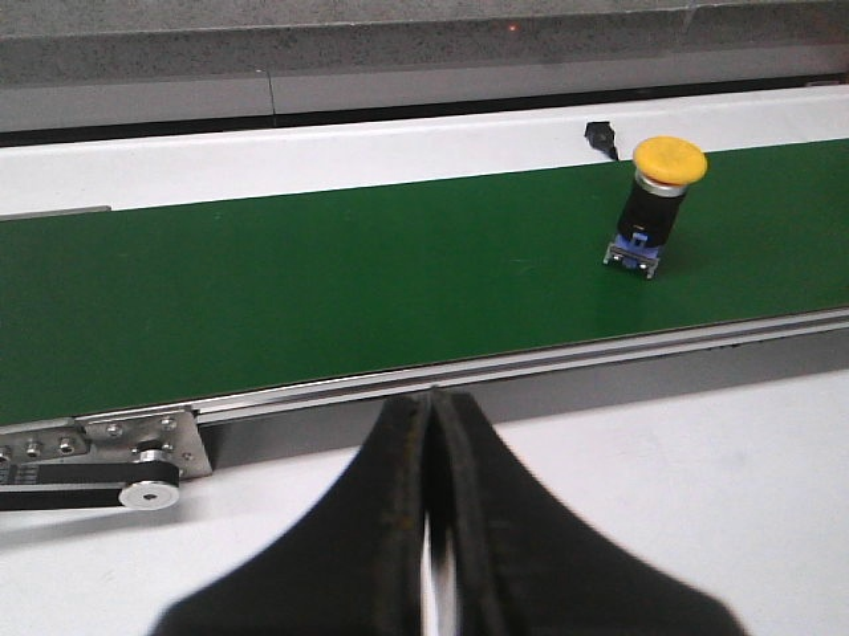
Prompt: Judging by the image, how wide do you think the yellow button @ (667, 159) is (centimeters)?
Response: About 3.5 centimeters.

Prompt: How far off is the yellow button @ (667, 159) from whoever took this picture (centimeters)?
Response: About 33.9 centimeters.

